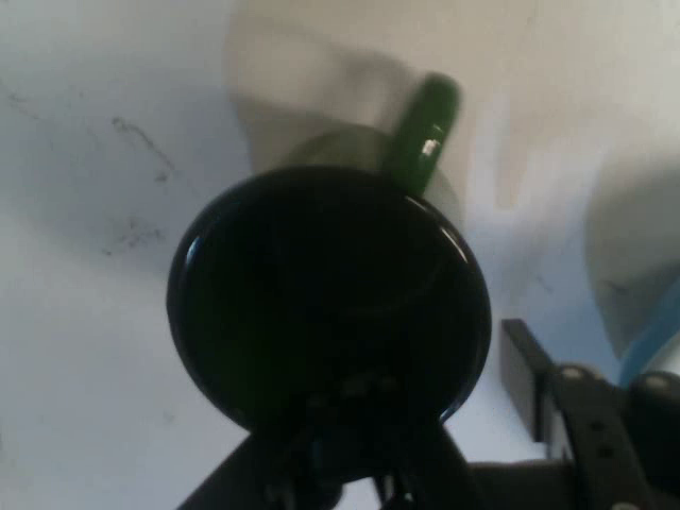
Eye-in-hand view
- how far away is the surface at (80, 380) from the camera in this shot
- ~296 mm
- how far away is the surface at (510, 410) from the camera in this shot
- ~276 mm
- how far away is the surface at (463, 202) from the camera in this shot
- ~239 mm
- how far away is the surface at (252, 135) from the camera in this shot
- ~238 mm
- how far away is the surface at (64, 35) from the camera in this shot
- ~231 mm
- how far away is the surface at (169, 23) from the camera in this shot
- ~225 mm
